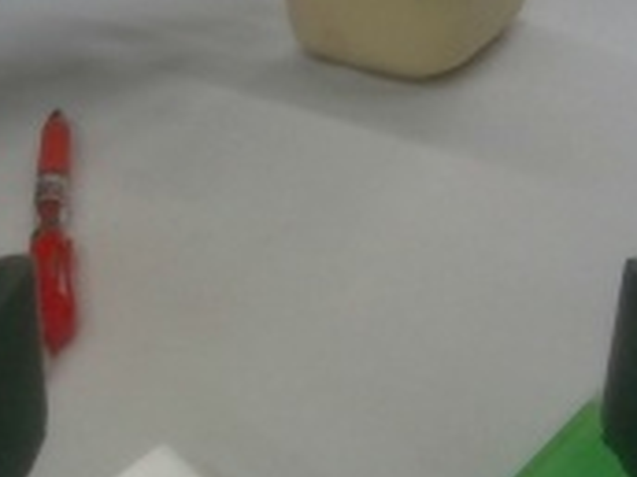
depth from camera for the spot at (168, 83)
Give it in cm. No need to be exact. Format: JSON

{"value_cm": 35}

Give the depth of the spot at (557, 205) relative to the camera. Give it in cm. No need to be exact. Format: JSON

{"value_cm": 26}

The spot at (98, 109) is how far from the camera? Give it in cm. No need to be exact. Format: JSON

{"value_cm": 34}

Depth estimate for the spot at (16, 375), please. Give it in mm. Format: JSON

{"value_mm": 84}

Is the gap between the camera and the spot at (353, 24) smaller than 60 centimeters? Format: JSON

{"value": true}

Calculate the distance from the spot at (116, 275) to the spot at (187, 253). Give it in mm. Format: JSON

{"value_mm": 24}

